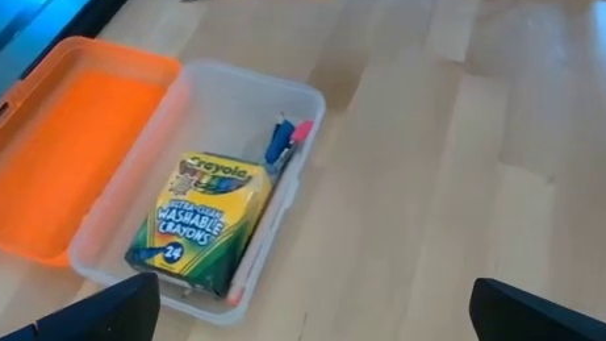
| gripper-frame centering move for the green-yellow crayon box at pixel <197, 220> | Left: 0.068 m and down: 0.046 m |
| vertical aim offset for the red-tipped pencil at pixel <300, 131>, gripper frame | Up: 0.006 m |
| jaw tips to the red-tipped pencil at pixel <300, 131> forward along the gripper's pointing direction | 0.270 m |
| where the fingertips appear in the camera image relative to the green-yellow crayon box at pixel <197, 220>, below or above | Below |
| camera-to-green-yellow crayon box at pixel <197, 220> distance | 0.305 m |
